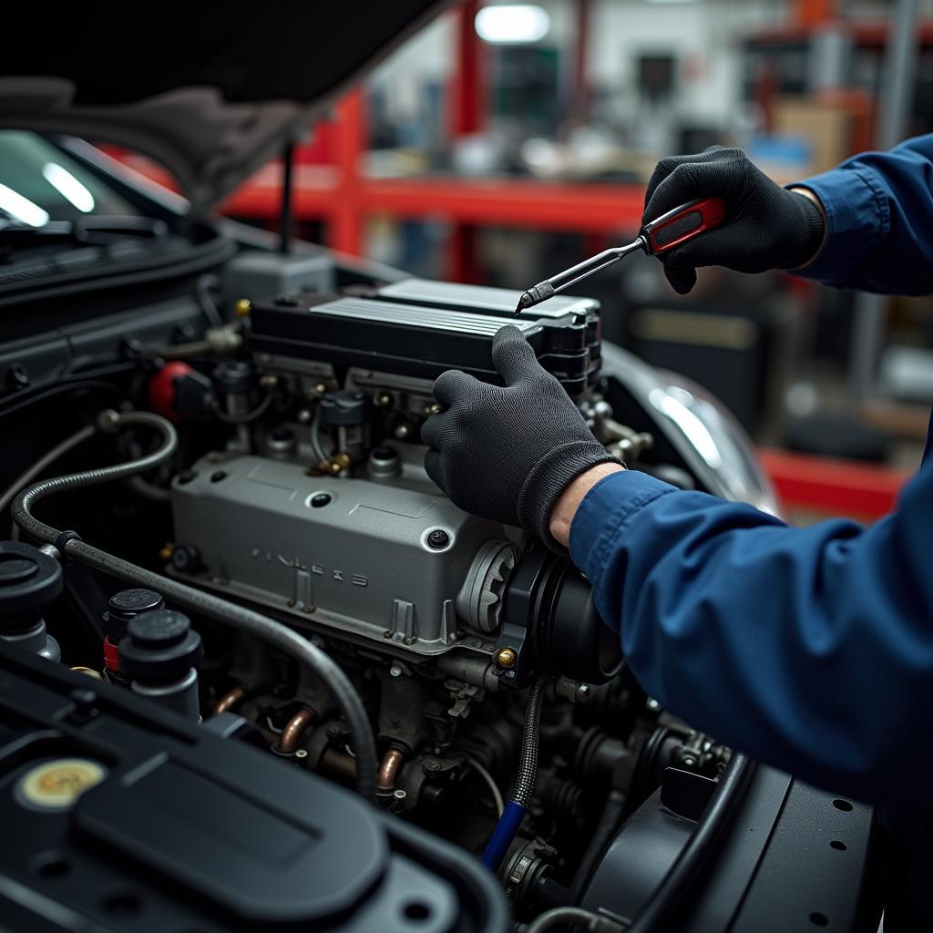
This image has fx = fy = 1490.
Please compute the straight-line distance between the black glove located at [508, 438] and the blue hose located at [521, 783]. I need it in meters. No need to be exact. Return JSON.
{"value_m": 0.3}
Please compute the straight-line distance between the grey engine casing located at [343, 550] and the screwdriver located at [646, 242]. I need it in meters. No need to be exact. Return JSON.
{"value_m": 0.4}
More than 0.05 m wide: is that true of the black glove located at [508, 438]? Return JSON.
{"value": true}
